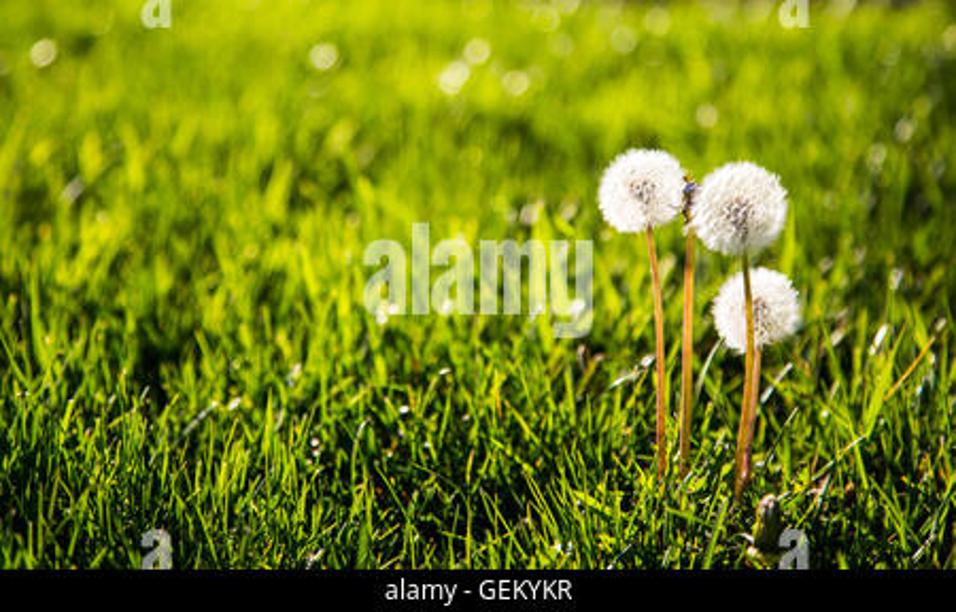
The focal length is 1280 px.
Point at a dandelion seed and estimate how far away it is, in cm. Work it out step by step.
Pixel: (740, 209)
Edge pixels: (700, 236), (778, 181)
Span in pixels = sqrt((778 - 700)^2 + (236 - 181)^2) = 95 px
True span ≈ 4.1 cm
Distance from the camera = focal length * true span / span in pixels = 1280 * 4.1 / 95 = 55.2 cm
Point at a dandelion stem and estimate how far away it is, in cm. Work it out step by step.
Pixel: (659, 362)
Edge pixels: (653, 230), (663, 474)
Span in pixels = sqrt((663 - 653)^2 + (474 - 230)^2) = 244 px
True span ≈ 11.6 cm
Distance from the camera = focal length * true span / span in pixels = 1280 * 11.6 / 244 = 60.9 cm
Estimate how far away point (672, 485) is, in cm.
61.9
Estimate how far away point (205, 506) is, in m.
0.642
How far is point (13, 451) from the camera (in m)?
0.641
